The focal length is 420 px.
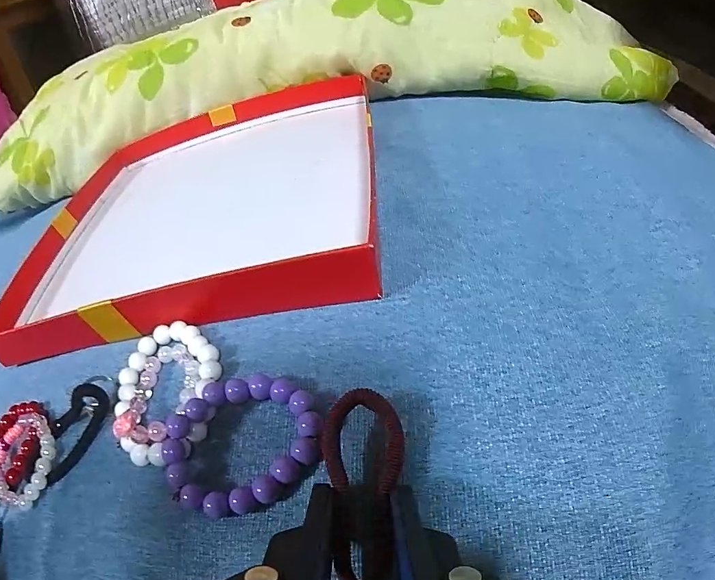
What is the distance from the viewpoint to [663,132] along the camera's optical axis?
1.020 feet

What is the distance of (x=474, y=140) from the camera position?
0.973 ft

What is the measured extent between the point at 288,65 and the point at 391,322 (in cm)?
29.0

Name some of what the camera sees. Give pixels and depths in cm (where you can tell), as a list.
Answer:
- blue cloth (590, 349): 15.1 cm
- purple bead bracelet (244, 448)
- dark red elastic band (365, 445)
- red box (227, 308): 18.8 cm

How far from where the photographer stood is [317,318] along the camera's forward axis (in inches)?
7.28

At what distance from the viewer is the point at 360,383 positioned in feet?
0.51

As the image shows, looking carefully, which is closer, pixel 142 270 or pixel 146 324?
pixel 146 324

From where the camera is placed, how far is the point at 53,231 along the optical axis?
289 millimetres

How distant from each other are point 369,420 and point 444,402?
0.03 m

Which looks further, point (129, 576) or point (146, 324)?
point (146, 324)

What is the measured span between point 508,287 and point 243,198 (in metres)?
0.18

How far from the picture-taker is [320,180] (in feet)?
0.88

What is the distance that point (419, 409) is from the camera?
0.473 feet

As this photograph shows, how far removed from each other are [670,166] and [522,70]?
0.514 feet

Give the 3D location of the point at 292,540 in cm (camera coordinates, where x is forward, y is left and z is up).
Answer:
(8.1, 1.5, -5.5)

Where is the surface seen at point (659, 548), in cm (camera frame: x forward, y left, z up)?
(9.0, -9.9, -7.6)

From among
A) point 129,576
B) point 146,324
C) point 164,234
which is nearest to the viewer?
point 129,576

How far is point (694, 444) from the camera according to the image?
11.2cm
